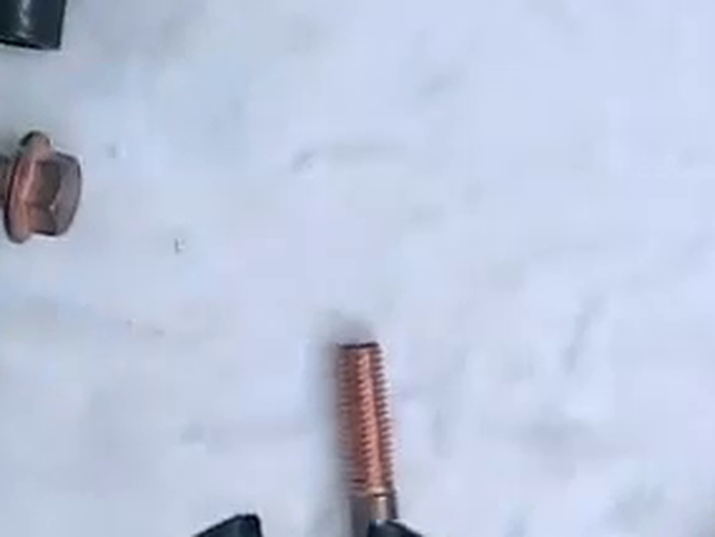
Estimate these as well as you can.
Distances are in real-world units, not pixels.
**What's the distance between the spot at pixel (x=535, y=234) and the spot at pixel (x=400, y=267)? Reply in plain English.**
About 2.7 cm.

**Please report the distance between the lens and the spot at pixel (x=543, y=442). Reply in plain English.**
Estimated at 22.3 cm.

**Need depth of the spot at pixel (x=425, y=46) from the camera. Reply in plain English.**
The depth is 21.9 cm.

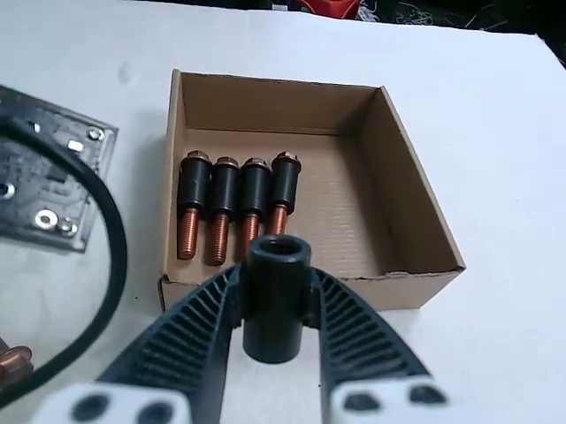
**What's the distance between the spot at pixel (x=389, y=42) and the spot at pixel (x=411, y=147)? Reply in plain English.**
About 22.8 cm.

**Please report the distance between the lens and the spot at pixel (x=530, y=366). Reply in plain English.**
Estimated at 23.1 cm.

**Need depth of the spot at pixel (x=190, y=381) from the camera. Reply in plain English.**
The depth is 8.2 cm.

